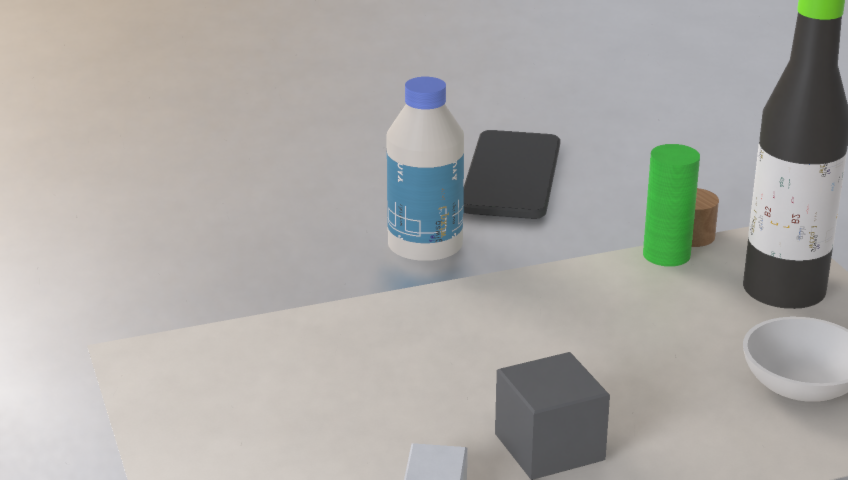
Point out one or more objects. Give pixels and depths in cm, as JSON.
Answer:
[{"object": "bowl", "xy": [799, 357], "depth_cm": 106.7}, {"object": "bottle", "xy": [800, 167], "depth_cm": 107.8}]

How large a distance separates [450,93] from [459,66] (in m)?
0.07

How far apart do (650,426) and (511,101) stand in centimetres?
51.0

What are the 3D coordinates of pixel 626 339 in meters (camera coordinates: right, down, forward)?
(0.140, 0.069, 1.096)

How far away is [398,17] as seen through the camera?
1.63m

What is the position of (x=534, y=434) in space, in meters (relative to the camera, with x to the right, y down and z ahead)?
(0.066, 0.116, 0.940)

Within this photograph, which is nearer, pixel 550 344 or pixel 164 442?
pixel 164 442

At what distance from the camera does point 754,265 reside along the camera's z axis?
1.13 m

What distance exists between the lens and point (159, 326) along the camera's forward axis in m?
1.11

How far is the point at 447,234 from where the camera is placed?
118.8cm

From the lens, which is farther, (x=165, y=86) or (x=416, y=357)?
(x=165, y=86)

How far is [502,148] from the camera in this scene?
134.4cm

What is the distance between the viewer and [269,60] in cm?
153.4

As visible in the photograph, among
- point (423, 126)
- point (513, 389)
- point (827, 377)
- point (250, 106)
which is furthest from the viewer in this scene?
point (250, 106)

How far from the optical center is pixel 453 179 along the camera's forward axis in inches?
46.05

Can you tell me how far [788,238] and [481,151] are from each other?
0.32 meters

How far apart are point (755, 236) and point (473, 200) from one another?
0.789ft

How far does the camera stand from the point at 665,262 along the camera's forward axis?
3.880ft
